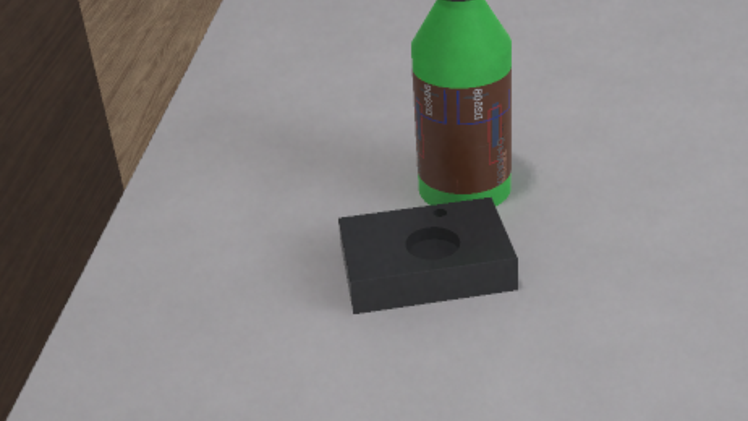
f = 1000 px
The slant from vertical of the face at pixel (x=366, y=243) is 90 degrees.
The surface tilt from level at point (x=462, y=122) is 90 degrees.
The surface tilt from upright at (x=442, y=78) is 0 degrees.
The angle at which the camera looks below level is 34 degrees.
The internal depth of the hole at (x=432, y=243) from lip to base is 0.4 inches.
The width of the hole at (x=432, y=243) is 1.3 inches.
